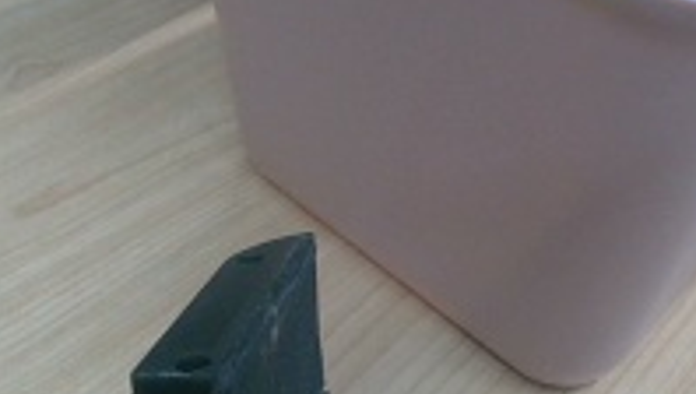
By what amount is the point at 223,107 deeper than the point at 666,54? roughly 17 centimeters
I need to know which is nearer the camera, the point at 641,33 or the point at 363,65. the point at 641,33
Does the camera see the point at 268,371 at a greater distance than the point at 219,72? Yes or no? no
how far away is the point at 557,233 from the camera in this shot roughly 16 centimeters
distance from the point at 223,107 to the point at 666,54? roughly 19 centimeters
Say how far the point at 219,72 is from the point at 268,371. roughly 23 centimeters
